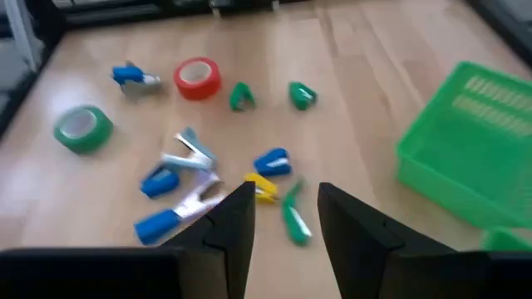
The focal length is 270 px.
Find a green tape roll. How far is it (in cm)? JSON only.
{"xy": [84, 125], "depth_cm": 33.6}
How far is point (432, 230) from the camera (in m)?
0.249
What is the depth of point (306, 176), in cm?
29.2
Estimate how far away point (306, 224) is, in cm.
26.4
